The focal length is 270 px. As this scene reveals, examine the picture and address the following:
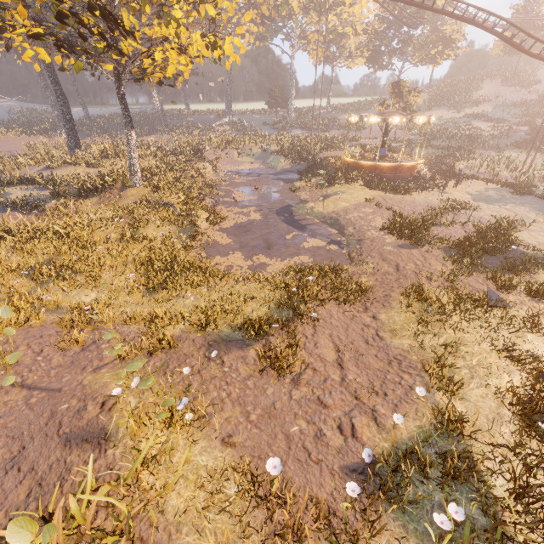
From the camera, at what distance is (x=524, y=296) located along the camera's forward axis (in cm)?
944

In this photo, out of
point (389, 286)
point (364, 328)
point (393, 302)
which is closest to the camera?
point (364, 328)

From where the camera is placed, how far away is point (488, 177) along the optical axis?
86.1ft

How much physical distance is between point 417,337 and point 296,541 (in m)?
5.29

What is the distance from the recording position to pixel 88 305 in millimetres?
9703

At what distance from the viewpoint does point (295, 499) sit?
4.45 metres

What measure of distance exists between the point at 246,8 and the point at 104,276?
56427mm

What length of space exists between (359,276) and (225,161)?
29138 mm

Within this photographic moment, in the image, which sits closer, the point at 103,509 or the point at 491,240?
the point at 103,509

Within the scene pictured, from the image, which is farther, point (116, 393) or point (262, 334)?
point (262, 334)

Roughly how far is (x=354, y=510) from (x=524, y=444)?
10.7ft

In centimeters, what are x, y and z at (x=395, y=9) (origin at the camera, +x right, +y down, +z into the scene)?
(1891, -4010, 4159)

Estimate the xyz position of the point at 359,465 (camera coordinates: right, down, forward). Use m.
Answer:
(1.57, 3.49, 4.91)

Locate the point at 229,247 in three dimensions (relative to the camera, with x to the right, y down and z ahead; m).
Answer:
(-2.15, -1.24, 13.89)

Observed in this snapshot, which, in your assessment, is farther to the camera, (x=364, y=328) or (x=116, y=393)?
(x=364, y=328)

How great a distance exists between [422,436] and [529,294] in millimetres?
7951

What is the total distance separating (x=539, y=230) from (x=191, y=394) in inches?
743

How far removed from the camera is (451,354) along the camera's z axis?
6695mm

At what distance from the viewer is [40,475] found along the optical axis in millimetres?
4812

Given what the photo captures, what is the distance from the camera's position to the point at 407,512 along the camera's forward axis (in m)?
4.20

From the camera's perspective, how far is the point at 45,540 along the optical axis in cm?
212

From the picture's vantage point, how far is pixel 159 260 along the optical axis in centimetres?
1162

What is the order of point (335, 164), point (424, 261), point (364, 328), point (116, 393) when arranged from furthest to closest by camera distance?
point (335, 164) → point (424, 261) → point (364, 328) → point (116, 393)
